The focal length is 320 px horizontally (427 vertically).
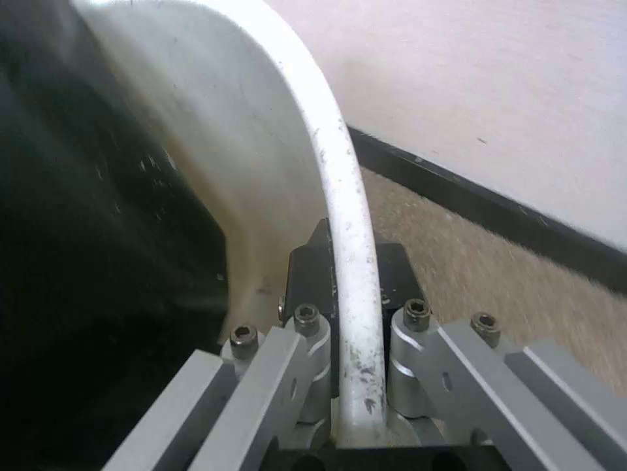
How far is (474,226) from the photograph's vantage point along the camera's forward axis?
440mm

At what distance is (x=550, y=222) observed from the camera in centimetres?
38.7

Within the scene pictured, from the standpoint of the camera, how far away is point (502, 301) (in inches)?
15.39

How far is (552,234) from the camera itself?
38.4cm

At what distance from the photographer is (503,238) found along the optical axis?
42.0cm

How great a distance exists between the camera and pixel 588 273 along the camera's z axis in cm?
37.4
